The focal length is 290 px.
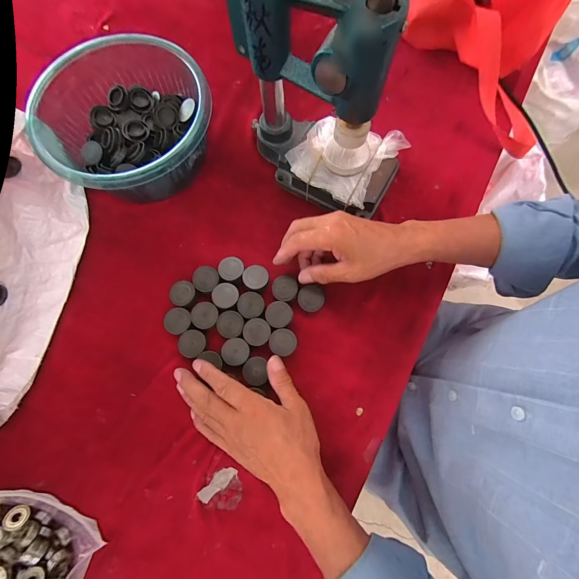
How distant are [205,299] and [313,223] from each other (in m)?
0.161

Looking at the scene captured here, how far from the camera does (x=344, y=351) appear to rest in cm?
35.9

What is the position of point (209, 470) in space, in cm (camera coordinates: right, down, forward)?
(-9.0, 20.4, 33.1)

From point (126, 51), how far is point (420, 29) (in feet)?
1.393

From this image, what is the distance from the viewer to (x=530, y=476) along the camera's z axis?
21.4 centimetres

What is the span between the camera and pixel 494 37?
35.6 cm

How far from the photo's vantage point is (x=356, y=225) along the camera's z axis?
1.021ft

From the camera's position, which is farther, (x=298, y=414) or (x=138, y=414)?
(x=138, y=414)

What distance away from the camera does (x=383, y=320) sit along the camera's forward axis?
0.367 m

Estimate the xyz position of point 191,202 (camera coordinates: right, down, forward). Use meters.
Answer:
(-0.137, -0.123, 0.414)

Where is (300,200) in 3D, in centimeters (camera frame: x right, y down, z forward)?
(1.5, -12.5, 41.2)

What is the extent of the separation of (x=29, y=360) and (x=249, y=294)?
27.1 cm

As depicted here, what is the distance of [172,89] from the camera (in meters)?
0.424

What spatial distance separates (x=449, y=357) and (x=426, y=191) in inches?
8.97

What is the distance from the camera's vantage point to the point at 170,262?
392 millimetres

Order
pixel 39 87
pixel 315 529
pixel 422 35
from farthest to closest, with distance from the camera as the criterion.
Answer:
pixel 422 35, pixel 39 87, pixel 315 529

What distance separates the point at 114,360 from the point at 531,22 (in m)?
0.696

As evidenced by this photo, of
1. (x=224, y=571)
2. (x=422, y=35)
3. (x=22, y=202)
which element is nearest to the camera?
(x=224, y=571)

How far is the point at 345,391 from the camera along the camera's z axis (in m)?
0.350

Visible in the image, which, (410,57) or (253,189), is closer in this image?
(253,189)

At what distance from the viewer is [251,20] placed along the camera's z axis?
26.0 cm

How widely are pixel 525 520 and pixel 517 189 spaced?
72.0 cm
